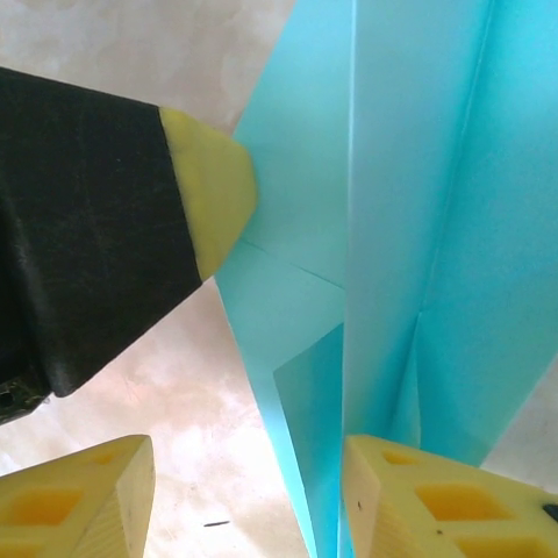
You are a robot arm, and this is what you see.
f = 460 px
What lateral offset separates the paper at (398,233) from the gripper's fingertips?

I'd say 3.5 cm right.

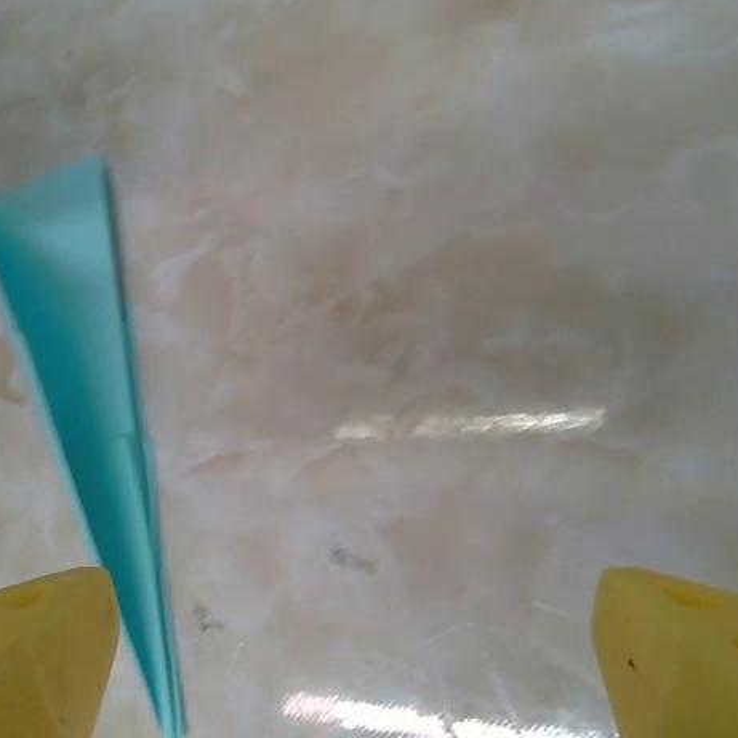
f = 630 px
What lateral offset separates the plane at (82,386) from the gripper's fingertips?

I'd say 9.0 cm left.

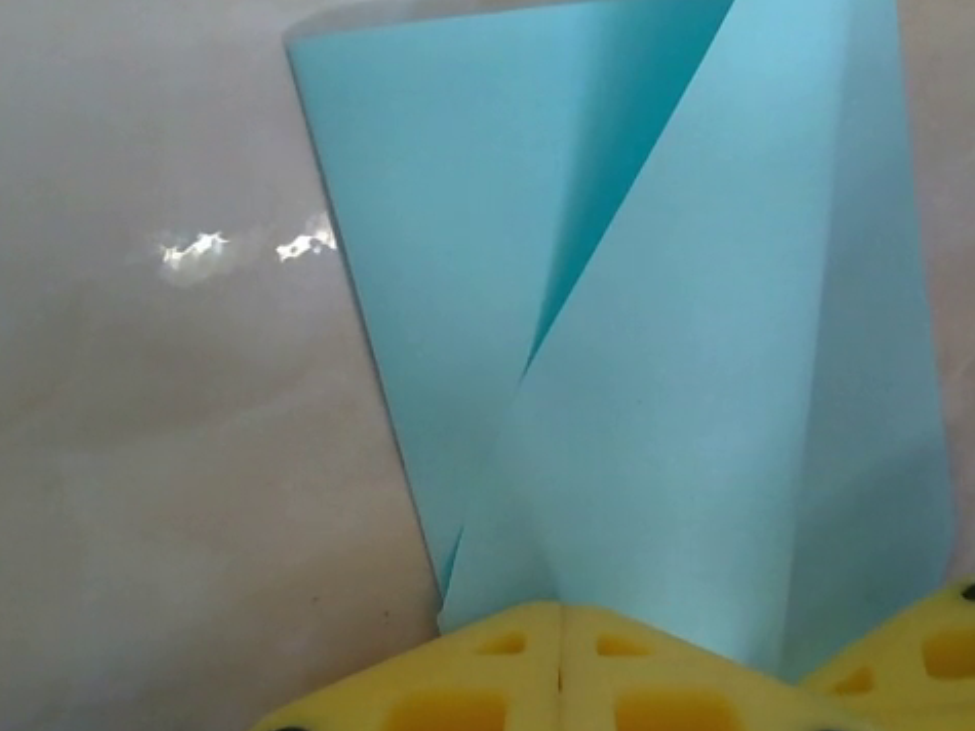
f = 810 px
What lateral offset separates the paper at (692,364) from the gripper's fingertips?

I'd say 1.5 cm right.

